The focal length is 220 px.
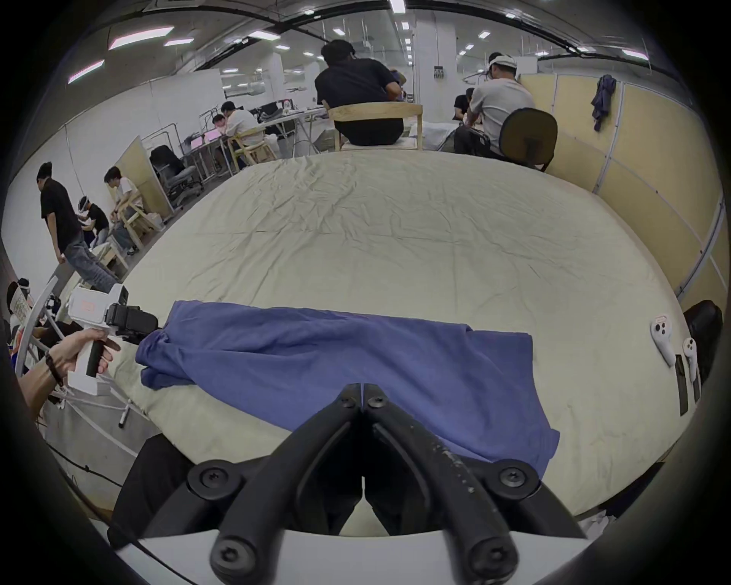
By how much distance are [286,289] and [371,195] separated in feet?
1.090

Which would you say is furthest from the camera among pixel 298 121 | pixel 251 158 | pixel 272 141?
pixel 298 121

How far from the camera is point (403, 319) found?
0.263 meters

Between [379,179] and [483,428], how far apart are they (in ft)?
2.103

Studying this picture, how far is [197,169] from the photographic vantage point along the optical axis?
243.9cm

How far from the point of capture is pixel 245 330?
27.9 cm

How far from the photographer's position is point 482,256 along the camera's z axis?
0.340m

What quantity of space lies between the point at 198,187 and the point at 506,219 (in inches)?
163.77

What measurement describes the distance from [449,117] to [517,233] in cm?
637.7

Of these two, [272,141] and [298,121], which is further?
[298,121]

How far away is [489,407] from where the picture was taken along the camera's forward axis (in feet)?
0.583

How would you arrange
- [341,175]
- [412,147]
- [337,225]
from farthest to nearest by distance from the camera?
[412,147] → [341,175] → [337,225]

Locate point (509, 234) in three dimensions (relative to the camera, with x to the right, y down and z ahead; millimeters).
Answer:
(299, -123, 377)

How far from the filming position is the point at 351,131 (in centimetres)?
103.1

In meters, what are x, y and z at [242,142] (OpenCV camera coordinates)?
(-1.745, -2.130, 2.230)

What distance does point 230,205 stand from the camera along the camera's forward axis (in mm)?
609

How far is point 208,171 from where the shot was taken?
3.082 meters

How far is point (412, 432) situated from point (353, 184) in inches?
24.94

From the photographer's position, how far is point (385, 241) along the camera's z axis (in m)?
0.385

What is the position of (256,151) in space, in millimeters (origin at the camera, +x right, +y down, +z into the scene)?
(-1667, -2156, 2551)

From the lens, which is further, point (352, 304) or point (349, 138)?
point (349, 138)

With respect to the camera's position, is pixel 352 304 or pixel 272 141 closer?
pixel 352 304

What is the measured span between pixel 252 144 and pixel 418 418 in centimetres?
357.4
